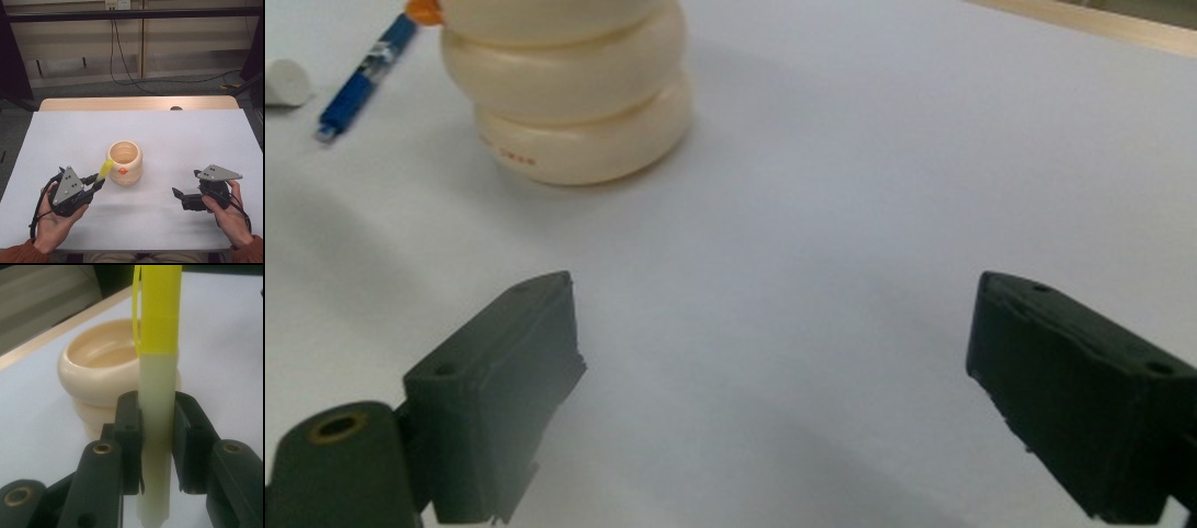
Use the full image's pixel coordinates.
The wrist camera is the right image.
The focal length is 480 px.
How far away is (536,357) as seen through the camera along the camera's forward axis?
0.256 ft

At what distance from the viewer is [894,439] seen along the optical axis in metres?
0.14

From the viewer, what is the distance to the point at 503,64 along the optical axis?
0.564 feet

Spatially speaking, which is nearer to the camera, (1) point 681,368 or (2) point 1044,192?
(1) point 681,368

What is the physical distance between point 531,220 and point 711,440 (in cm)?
12.4

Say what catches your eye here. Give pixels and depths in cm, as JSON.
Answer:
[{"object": "blue pen", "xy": [369, 76], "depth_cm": 27.5}]

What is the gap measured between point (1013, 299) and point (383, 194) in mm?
254

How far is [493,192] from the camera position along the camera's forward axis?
0.22 meters

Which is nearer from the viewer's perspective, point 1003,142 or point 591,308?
point 591,308

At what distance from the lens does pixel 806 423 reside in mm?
147

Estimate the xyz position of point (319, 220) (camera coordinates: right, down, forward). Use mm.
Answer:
(-181, -19, 209)

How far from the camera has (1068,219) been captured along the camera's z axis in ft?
0.66

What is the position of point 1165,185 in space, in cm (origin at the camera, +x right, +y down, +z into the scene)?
(19.4, -3.4, 21.2)

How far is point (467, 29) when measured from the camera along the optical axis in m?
0.16

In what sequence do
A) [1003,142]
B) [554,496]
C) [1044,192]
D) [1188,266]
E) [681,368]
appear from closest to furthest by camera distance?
[554,496] < [681,368] < [1188,266] < [1044,192] < [1003,142]

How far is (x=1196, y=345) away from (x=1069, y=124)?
13.0 cm

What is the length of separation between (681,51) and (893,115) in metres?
0.12

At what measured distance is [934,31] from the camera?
311 millimetres
